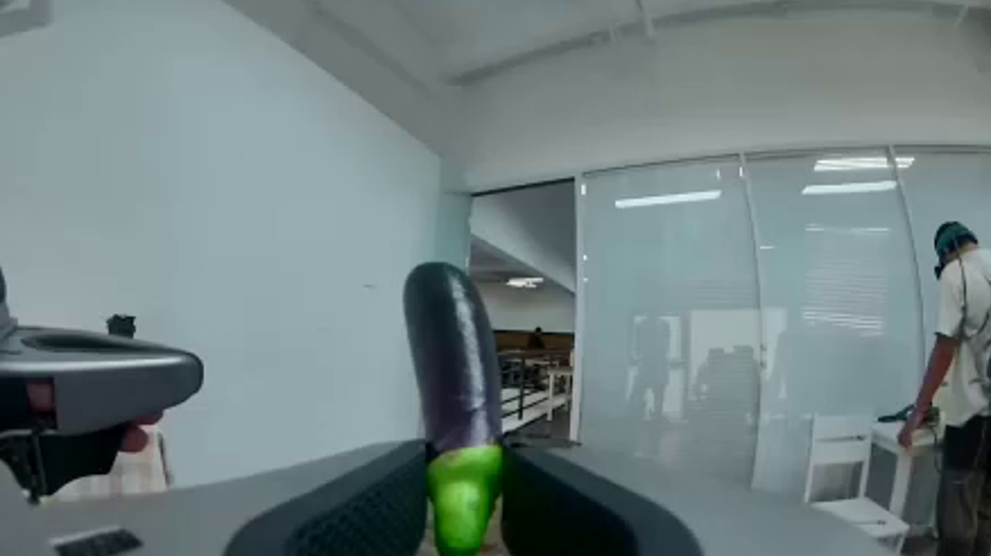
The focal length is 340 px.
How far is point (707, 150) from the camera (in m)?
1.938
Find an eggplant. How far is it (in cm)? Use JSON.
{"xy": [453, 346], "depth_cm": 13.0}
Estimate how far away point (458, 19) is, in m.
2.341
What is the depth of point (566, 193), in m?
2.696
